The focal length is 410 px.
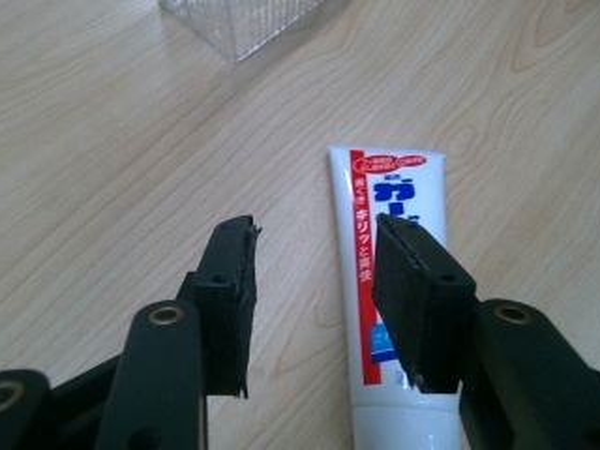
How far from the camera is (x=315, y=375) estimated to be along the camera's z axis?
18.0 centimetres

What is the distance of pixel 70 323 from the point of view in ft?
0.600

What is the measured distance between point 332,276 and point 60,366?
0.131 meters

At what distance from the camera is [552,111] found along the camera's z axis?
0.803 feet

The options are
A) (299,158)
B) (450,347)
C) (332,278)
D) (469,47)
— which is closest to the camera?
(450,347)

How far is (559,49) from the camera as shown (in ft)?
0.868

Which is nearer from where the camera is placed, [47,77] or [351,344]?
[351,344]

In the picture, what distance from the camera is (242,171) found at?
219 millimetres

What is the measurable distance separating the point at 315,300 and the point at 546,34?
0.231 m

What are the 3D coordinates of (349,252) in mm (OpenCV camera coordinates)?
(21, 12, 181)

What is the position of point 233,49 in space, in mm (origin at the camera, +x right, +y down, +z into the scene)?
(-40, -105, 241)

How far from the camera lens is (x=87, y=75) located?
240 mm

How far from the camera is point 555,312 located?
0.197 meters

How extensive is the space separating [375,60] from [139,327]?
0.234 metres

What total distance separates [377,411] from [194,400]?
0.120m

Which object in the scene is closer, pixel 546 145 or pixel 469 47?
pixel 546 145

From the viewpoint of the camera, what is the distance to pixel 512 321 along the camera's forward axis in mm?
70

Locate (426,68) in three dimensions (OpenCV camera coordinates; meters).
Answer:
(0.077, -0.096, 0.254)

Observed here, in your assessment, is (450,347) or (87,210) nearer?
(450,347)

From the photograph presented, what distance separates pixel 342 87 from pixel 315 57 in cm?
2.8

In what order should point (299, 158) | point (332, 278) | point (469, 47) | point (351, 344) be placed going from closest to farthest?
1. point (351, 344)
2. point (332, 278)
3. point (299, 158)
4. point (469, 47)

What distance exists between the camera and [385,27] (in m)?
0.267

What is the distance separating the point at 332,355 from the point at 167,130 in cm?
15.0
